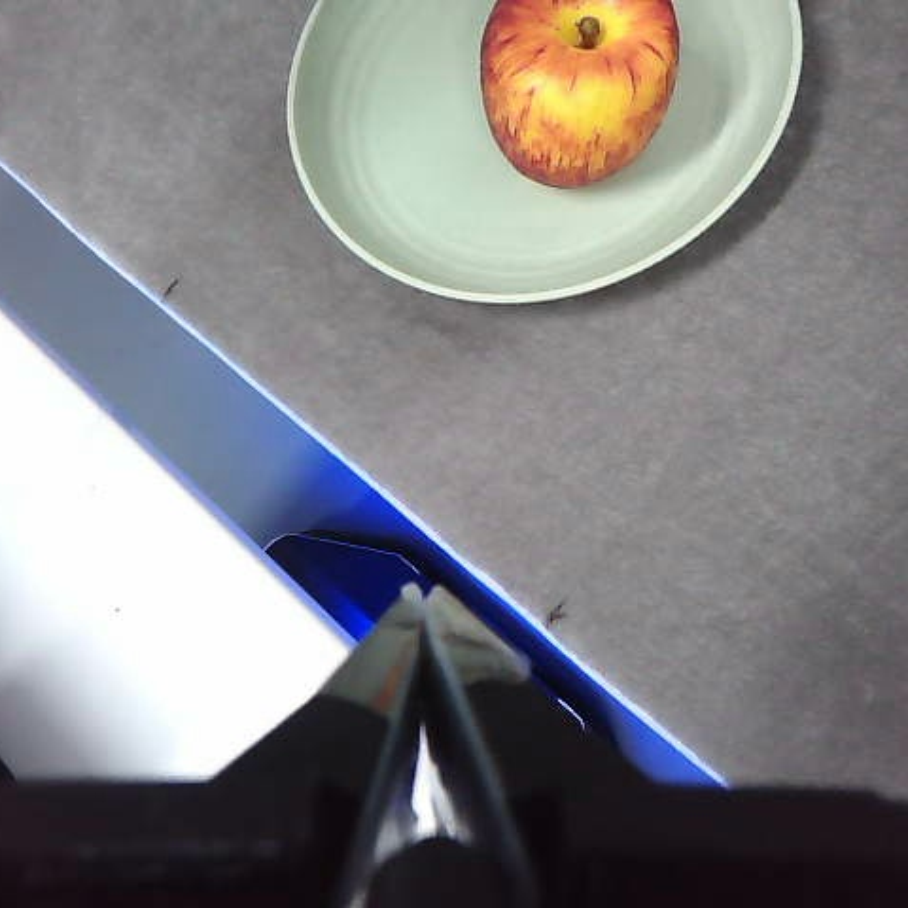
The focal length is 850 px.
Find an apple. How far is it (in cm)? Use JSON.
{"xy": [581, 84], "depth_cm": 28.3}
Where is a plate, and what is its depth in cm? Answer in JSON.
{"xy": [413, 171], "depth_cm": 36.8}
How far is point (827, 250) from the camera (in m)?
0.316
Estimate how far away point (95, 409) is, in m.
0.377
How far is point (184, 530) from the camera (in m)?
0.351
